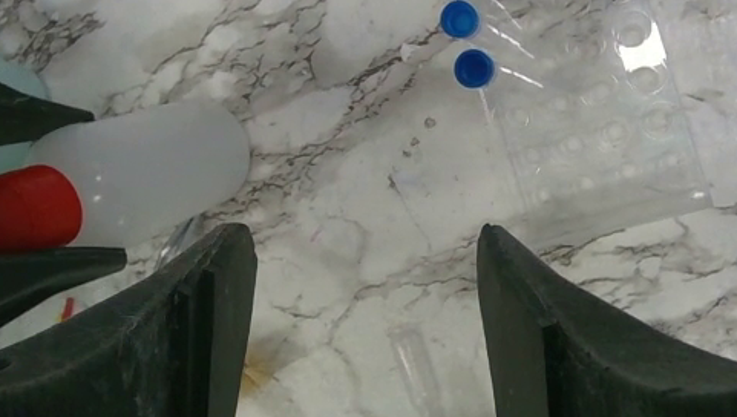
spatial distance the point at (380, 359) to the tubes near (458, 20) (centimeters) = 19
depth reading for the tubes near (458, 20) (centimeters) = 23
depth of the point at (94, 180) (centimeters) = 26
range to the point at (704, 246) (centimeters) = 29
camera-to-point at (311, 278) distance (centimeters) = 36
the point at (734, 48) ↔ the point at (425, 124) distance (centimeters) = 14
